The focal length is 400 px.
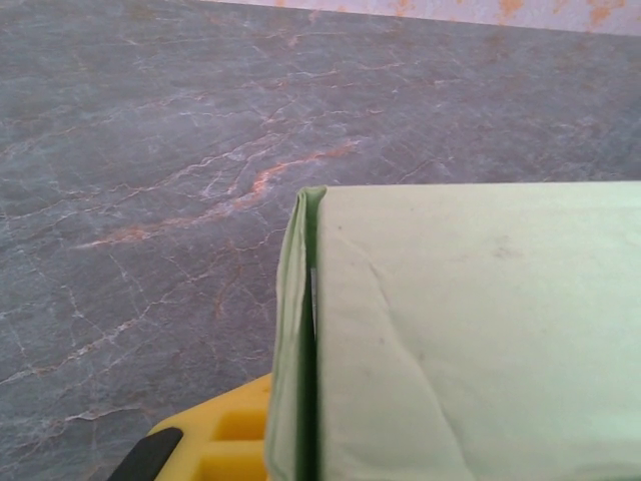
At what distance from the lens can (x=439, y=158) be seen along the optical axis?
0.28m

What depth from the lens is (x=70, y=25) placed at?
0.32 m

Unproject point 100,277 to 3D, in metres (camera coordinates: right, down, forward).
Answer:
(-0.095, 0.016, 0.174)

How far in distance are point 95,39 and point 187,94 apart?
0.344ft

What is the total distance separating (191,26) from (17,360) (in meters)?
0.31

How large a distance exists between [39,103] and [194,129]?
0.10 m

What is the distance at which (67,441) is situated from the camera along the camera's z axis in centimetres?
13.1

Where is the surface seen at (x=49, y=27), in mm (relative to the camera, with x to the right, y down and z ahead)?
(-211, -170, 310)

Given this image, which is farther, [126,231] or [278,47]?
[278,47]

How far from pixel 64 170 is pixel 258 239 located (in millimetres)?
114

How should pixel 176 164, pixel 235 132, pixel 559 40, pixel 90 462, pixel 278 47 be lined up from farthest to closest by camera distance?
pixel 559 40 > pixel 278 47 > pixel 235 132 > pixel 176 164 > pixel 90 462

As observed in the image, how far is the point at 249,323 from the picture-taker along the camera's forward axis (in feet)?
0.56

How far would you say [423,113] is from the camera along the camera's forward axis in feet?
1.03

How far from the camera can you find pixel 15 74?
0.858ft

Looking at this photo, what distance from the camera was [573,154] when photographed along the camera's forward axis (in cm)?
31.1

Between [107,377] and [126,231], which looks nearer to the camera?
[107,377]

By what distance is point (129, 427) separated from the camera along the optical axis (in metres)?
0.14
